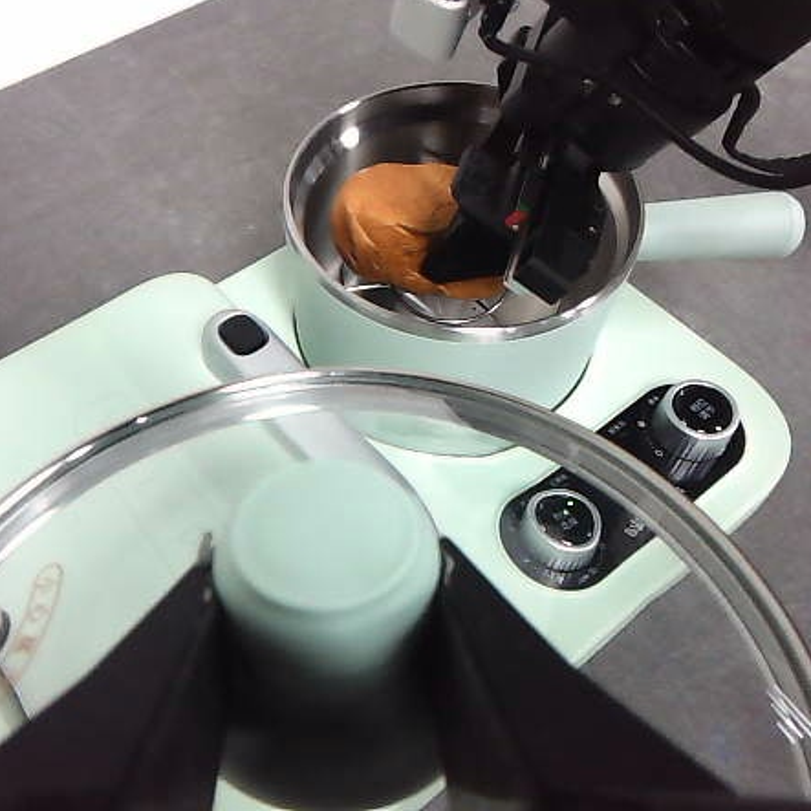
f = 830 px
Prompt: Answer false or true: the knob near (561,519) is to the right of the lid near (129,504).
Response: True

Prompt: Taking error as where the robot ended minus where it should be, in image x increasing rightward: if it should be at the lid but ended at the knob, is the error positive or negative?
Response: Positive

